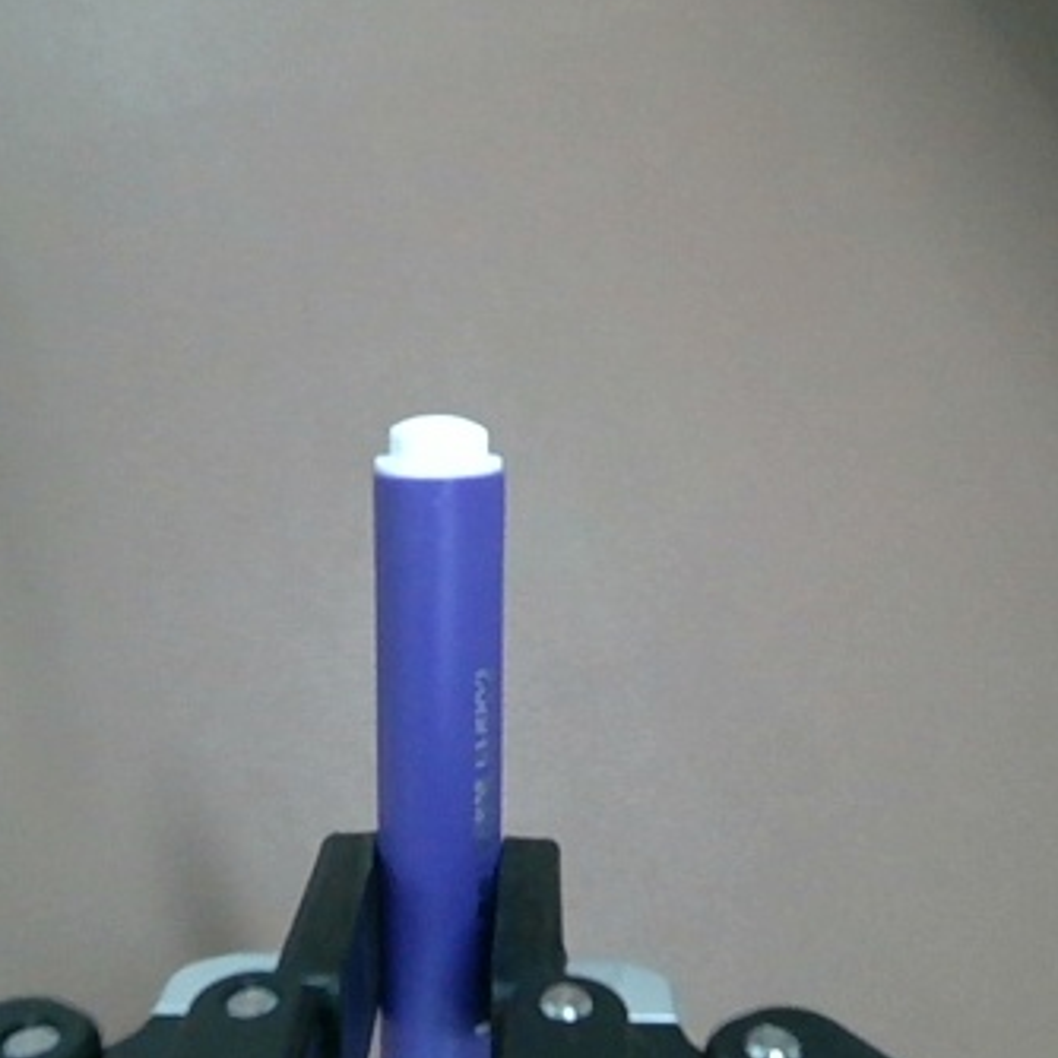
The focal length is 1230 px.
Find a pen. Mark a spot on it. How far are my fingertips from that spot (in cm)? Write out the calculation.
Where the fingertips would meet: pixel (436, 915), depth ~ 16.4 cm
Pen: pixel (435, 726), depth ~ 14.7 cm
Forward = object depth - fingertip depth = 14.7 - 16.4 = -1.7 cm
Right of the fingertips ~ 0.1 cm
Down from the fingertips ~ -2.9 cm
Total distance = sqrt(forward**2 + right**2 + down**2) = sqrt((-1.7)**2 + 0.1**2 + (-2.9)**2) = 3.4 cm
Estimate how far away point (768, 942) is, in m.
0.333
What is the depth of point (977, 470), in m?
0.403
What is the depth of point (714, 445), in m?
0.392
